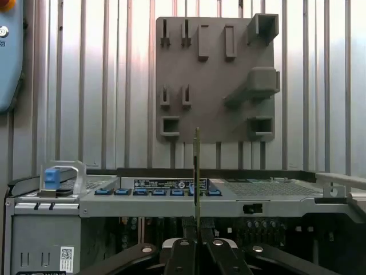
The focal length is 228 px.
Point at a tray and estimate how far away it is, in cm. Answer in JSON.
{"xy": [214, 80], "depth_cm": 39.2}
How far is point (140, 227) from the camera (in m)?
0.356
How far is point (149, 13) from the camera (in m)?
0.398
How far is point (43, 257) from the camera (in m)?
0.222
